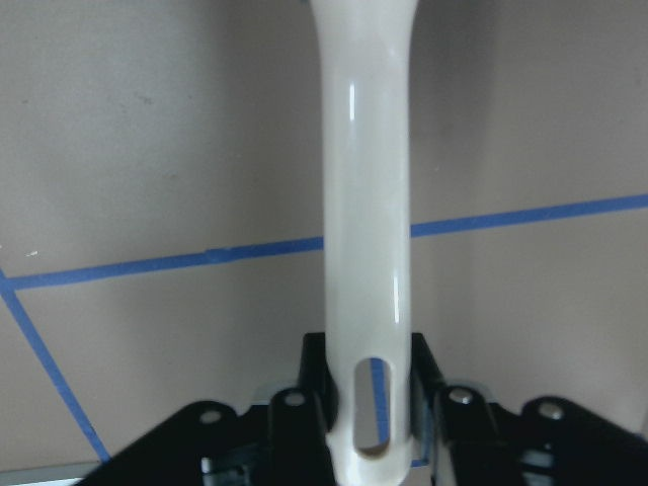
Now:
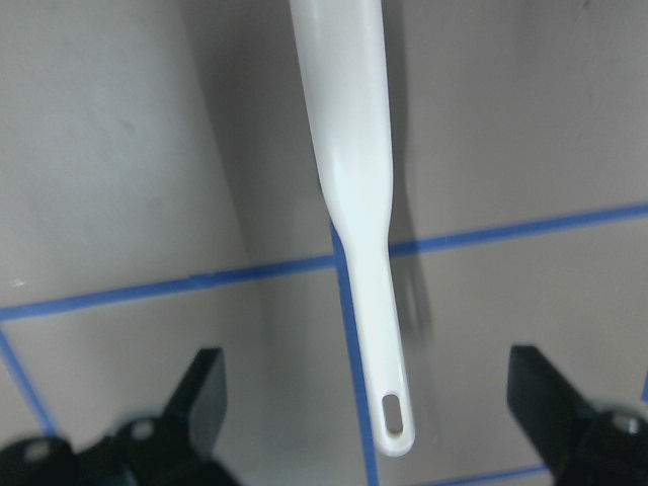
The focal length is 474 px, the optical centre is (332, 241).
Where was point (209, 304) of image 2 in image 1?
[224, 278]
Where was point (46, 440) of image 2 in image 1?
on the gripper
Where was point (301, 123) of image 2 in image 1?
hidden
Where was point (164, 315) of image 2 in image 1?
[180, 288]
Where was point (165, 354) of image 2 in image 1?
[180, 325]
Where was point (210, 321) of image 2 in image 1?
[225, 295]
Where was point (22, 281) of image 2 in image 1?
[39, 251]
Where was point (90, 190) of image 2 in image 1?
[108, 163]
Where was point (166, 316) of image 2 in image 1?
[182, 289]
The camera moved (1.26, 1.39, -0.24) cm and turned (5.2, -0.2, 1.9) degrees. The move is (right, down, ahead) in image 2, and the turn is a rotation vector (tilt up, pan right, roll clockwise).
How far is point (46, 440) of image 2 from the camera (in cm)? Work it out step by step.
In image 1: it moves with the camera, so can't triangulate
Estimated depth ~ 9.7 cm
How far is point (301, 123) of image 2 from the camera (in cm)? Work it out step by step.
In image 1: hidden, so can't triangulate
Estimated depth ~ 26.3 cm
